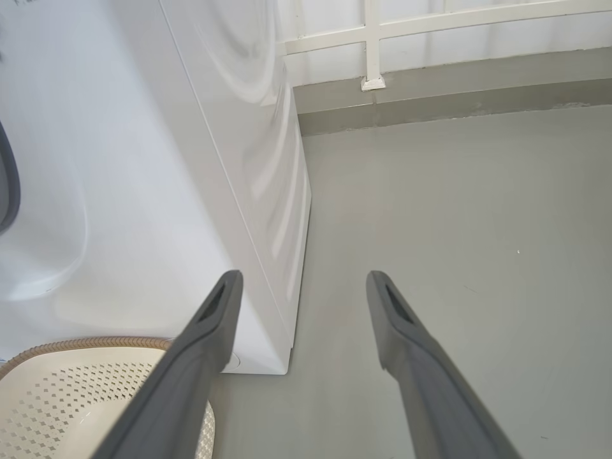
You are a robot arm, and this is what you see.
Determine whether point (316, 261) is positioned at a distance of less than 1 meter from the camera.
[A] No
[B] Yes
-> B
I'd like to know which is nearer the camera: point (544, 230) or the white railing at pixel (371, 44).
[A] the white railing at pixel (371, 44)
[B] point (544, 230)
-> B
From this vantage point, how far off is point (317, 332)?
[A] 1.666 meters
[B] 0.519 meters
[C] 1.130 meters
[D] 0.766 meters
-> B
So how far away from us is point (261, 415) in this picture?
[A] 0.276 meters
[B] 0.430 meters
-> B
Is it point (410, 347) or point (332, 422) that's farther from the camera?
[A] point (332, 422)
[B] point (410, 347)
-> A
